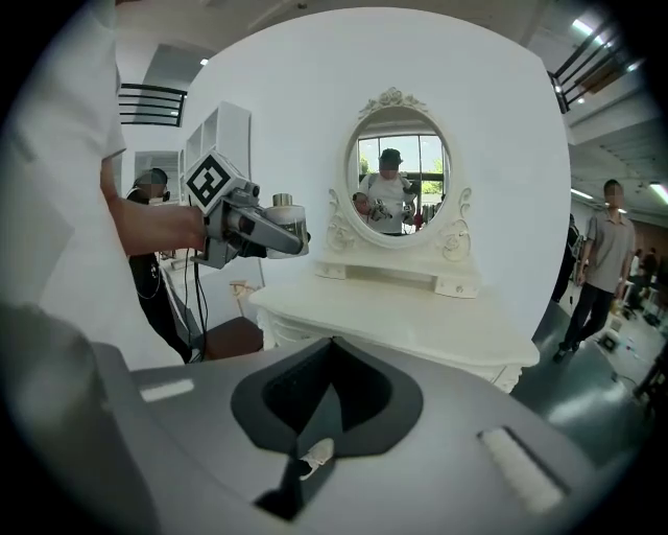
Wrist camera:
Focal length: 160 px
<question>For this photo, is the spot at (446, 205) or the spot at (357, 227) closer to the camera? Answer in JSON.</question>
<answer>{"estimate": "spot at (446, 205)"}</answer>
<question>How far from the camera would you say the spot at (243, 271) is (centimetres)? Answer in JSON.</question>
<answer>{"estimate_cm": 105.4}</answer>
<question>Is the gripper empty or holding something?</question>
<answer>The gripper is holding a small jar.</answer>
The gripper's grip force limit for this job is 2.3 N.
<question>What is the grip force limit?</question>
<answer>The grip force limit is 2.3 N.</answer>
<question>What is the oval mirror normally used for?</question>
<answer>Seeing your own reflection.</answer>
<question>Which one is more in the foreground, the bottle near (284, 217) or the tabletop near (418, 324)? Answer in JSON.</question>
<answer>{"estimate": "bottle"}</answer>
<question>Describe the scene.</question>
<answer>A hand-held gripper with a black-and-white square marker is holding a small jar in front of an ornate white dressing table. Part of a person in white is close by on the left, and other people are standing or walking in the large indoor space behind. A white wall stands behind the table.</answer>
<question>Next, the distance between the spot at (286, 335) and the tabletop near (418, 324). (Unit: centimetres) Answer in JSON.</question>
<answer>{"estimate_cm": 45.9}</answer>
